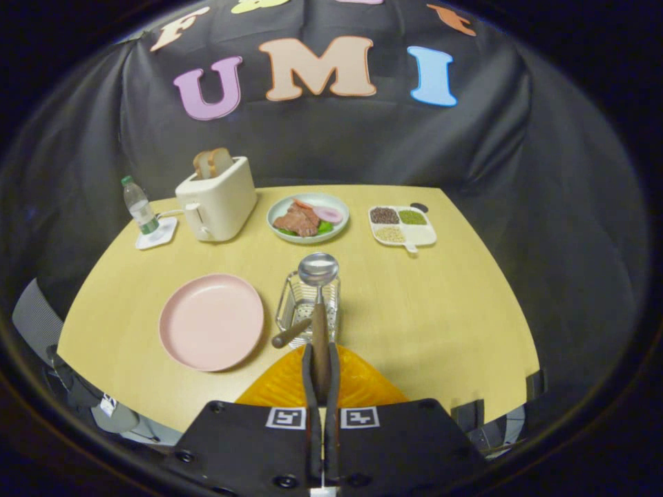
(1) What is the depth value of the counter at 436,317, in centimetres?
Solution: Its depth is about 35.3 cm.
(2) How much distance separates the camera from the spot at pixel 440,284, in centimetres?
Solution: The depth is 41.2 cm.
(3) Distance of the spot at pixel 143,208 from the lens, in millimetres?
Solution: 438 mm, roughly.
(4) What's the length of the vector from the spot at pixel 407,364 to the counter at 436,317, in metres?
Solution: approx 0.113 m
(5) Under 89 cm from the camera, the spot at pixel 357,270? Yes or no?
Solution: yes
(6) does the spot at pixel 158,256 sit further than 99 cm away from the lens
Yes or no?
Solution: no
